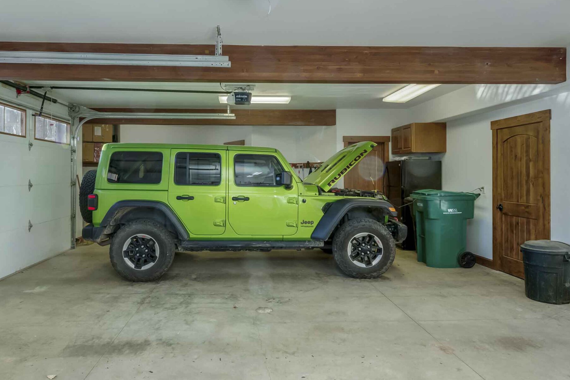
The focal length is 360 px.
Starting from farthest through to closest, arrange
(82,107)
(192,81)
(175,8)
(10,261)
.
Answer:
(82,107)
(10,261)
(192,81)
(175,8)

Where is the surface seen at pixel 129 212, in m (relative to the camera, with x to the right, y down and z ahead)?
(-2.19, 0.31, 4.89)

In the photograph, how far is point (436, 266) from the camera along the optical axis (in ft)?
19.7

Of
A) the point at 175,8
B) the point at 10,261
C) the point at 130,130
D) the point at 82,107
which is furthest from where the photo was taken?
the point at 130,130

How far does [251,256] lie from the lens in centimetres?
667

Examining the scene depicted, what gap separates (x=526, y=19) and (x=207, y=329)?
4158mm

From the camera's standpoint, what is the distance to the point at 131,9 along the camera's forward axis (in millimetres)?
2951

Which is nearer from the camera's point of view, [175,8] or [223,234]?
[175,8]

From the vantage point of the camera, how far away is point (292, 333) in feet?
11.2

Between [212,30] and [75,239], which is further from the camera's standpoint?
[75,239]

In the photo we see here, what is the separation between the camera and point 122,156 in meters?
4.89

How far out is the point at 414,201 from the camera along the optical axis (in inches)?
251

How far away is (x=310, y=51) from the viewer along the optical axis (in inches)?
161

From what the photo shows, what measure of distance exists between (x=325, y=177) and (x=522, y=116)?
2.83 metres

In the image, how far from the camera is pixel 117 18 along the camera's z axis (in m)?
3.12

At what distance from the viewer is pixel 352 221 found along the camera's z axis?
5.25 m

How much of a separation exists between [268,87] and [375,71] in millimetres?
2173

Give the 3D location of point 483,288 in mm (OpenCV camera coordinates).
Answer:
(2522, 1258, 4965)

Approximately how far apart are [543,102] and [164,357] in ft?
17.9

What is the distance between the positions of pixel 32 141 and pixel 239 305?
4266mm

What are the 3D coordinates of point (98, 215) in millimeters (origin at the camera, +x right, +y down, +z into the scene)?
(-2563, 341, 4746)

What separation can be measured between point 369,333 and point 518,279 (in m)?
3.19

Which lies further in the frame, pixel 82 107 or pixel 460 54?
pixel 82 107
